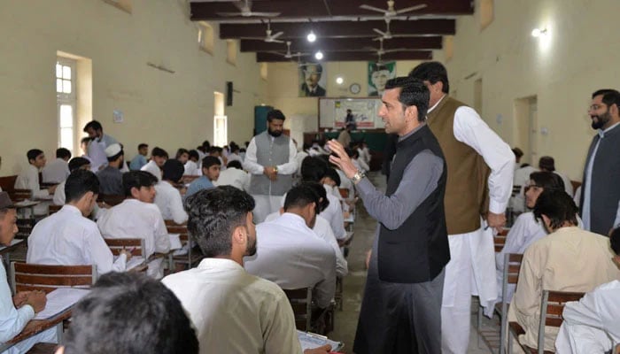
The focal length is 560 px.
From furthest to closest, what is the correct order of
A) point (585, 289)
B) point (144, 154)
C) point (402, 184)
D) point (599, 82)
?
point (144, 154)
point (599, 82)
point (585, 289)
point (402, 184)

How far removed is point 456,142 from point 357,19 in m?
12.7

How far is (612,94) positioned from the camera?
12.1 ft

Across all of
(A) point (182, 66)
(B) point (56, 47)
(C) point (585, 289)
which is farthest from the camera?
(A) point (182, 66)

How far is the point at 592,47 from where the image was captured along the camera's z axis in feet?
20.9

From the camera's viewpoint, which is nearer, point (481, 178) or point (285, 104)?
point (481, 178)

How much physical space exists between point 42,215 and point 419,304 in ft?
19.7

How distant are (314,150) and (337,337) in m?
10.1

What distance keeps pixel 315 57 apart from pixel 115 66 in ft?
36.2

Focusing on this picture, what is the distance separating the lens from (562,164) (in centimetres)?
738

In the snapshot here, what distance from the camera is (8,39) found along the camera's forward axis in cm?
703

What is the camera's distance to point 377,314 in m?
2.28

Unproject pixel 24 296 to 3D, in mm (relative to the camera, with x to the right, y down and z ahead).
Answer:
(-1165, 489, 2271)

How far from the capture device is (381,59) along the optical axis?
20.2 metres

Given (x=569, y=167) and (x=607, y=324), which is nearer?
(x=607, y=324)

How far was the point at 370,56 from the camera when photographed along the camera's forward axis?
20.2 m

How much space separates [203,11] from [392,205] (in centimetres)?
1201

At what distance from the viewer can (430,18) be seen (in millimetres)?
14984

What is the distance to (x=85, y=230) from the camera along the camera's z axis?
2.95 m

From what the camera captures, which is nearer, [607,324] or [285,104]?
[607,324]

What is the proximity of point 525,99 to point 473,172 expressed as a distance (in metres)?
7.66

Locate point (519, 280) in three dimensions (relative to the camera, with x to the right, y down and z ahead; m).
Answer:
(1.07, 0.53, 2.85)

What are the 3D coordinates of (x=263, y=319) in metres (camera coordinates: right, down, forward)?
(-0.12, 0.38, 1.48)
